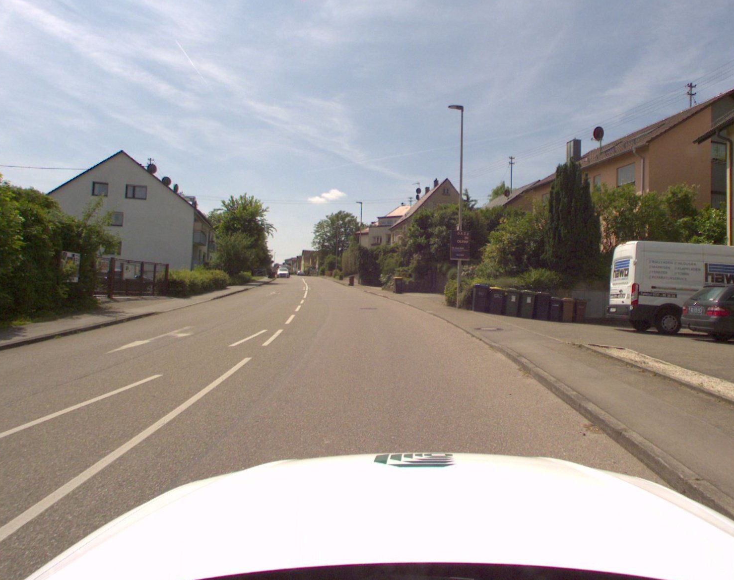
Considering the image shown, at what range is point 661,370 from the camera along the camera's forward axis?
22.1 ft

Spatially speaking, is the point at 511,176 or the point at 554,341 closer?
the point at 554,341

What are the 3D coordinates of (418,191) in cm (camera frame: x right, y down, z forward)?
(734, -1332, 6495)

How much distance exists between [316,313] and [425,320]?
492 cm

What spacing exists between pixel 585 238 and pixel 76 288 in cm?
1872

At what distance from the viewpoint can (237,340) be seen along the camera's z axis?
12.2 meters

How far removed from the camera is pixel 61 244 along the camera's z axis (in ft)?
56.6

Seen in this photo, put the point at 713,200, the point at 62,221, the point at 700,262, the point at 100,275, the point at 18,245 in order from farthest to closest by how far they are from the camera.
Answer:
the point at 713,200 → the point at 100,275 → the point at 62,221 → the point at 18,245 → the point at 700,262

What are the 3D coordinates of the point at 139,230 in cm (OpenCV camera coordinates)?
(-2095, -556, 4672)

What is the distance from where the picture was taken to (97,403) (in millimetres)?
6475

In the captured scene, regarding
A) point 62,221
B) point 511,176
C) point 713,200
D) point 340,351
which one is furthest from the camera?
point 511,176

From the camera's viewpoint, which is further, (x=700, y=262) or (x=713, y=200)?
(x=713, y=200)

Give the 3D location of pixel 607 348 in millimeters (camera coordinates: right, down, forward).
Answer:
(4578, 1079, 8784)

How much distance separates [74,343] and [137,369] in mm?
4773

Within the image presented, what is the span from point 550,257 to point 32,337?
17.1 m

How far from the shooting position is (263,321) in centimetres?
1661

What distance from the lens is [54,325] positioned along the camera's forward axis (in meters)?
14.7

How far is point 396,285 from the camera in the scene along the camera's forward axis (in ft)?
105

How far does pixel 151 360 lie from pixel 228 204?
4614cm

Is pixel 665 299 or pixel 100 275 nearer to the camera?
pixel 665 299

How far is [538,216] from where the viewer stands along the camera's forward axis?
67.6 feet

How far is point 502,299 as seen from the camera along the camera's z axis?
18514 millimetres

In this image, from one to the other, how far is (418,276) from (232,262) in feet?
62.5
